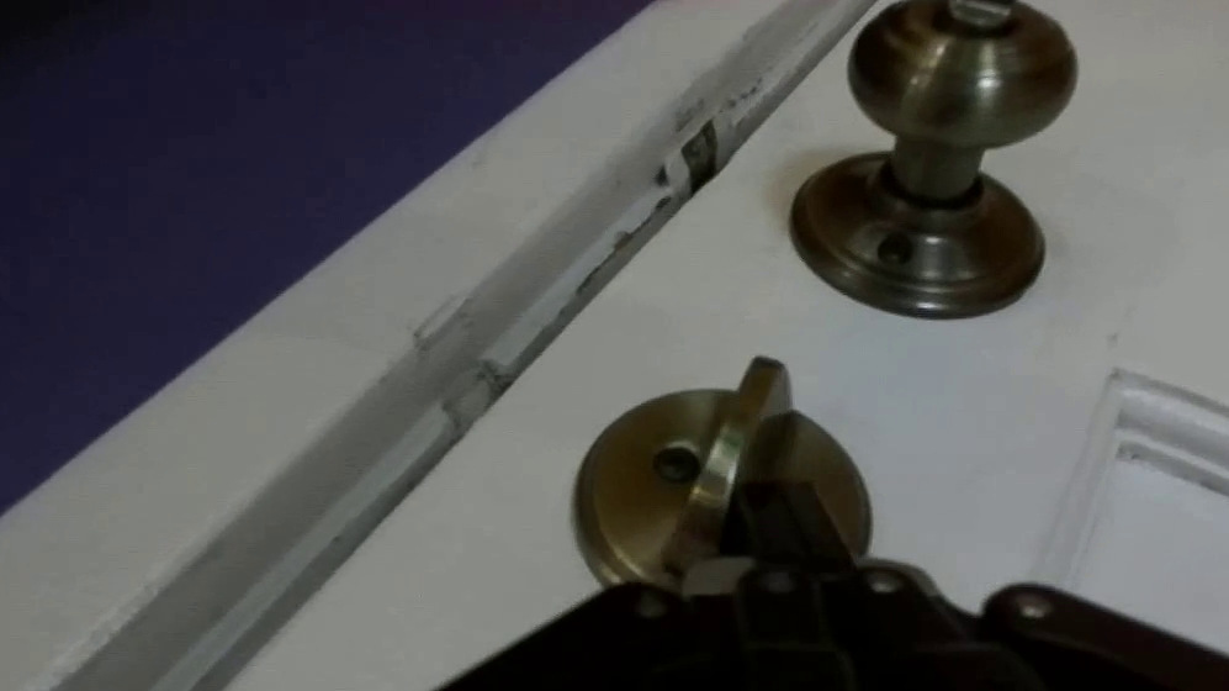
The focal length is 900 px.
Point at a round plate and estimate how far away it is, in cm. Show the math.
Pixel: (922, 260)
Opposite edges: (791, 211), (1039, 266)
Apparent size = √((1039 - 791)² + (266 - 211)²) = 254 px
Real size ≈ 6.7 cm
Distance = focal length · real size / apparent size = 900 · 6.7 / 254 = 23.7 cm
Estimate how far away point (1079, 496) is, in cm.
20.5
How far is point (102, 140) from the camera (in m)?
0.278
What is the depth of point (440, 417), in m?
0.211
